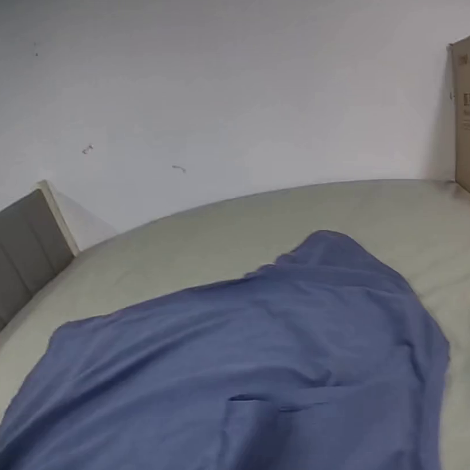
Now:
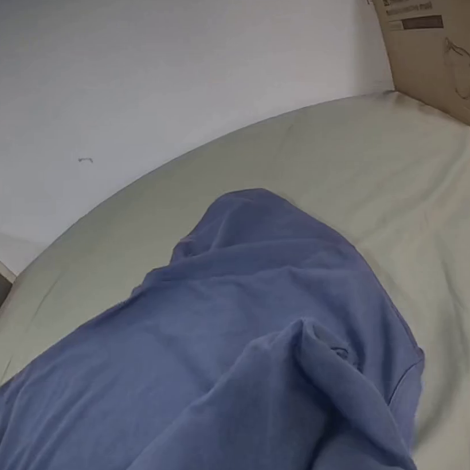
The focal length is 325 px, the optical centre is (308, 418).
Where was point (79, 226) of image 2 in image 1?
[155, 225]
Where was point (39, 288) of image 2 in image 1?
[117, 263]
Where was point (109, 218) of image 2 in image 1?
[191, 226]
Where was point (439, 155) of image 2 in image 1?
out of view
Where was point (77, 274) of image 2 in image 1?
[159, 264]
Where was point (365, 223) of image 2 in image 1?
[420, 288]
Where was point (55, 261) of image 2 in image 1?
[130, 248]
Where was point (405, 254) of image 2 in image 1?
[446, 315]
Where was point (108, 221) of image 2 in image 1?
[190, 228]
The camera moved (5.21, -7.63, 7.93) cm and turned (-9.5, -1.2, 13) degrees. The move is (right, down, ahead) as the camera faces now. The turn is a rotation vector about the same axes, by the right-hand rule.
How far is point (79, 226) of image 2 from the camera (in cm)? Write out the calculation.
Same point in image 1: (155, 225)
Lens distortion: too large to triangulate
Depth ≈ 71.3 cm
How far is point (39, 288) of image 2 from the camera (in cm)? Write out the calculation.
Same point in image 1: (117, 263)
Lens distortion: too large to triangulate
Depth ≈ 56.5 cm
